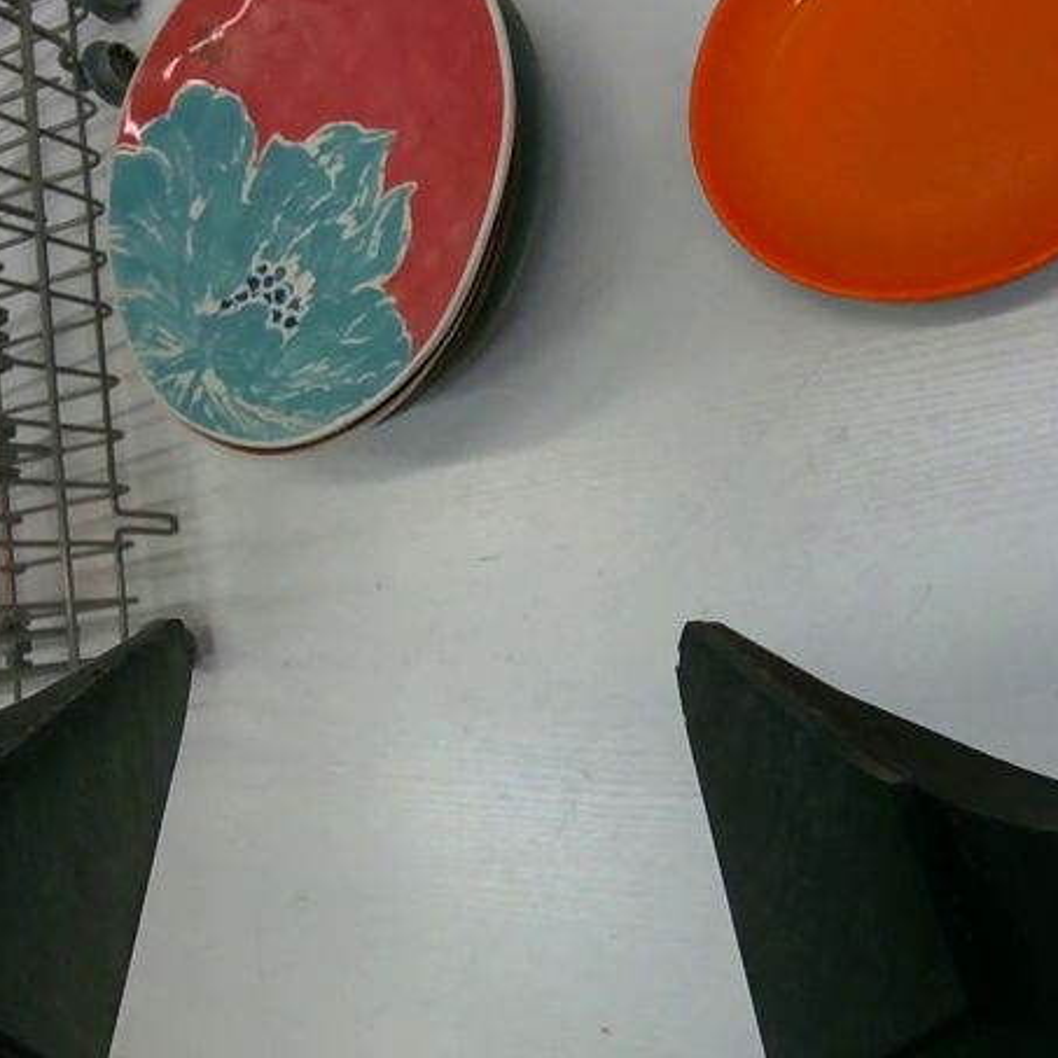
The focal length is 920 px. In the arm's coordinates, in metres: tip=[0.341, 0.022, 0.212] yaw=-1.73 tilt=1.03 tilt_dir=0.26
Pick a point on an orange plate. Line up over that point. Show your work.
Orange plate: pixel (926, 113)
Spot straight below the gripper: (778, 594)
Error right in the image ≈ 0.057 m
Error up in the image ≈ 0.157 m
Image right, in the arm's axes = (cos(yaw), sin(yaw)) = (cos(-1.73), sin(-1.73)) = (-0.159, -0.987)
Image up, in the arm's axes = (-sin(yaw), cos(yaw)) = (0.987, -0.159)
Move = error right × image right + error up × image up = 0.057 × (-0.159, -0.987) + 0.157 × (0.987, -0.159) = (0.146, -0.081) m
New position = tip + move = (0.341, 0.022) + (0.146, -0.081) = (0.487, -0.059) m
Distance to move = √(0.146² + (-0.081)²) = 0.167 m
Lined up already (within 0.02 m)? 0.167 ≥ 0.02, so no
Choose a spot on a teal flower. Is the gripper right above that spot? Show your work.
Teal flower: pixel (255, 262)
Spot straight below the gripper: (778, 594)
Error right in the image ≈ -0.190 m
Error up in the image ≈ 0.140 m
Image right, in the arm's axes = (cos(yaw), sin(yaw)) = (cos(-1.73), sin(-1.73)) = (-0.159, -0.987)
Image up, in the arm's axes = (-sin(yaw), cos(yaw)) = (0.987, -0.159)
Move = error right × image right + error up × image up = -0.190 × (-0.159, -0.987) + 0.140 × (0.987, -0.159) = (0.168, 0.165) m
New position = tip + move = (0.341, 0.022) + (0.168, 0.165) = (0.509, 0.187) m
Distance to move = √(0.168² + 0.165²) = 0.235 m
Lined up (within 0.02 m)? 0.235 ≥ 0.02, so no
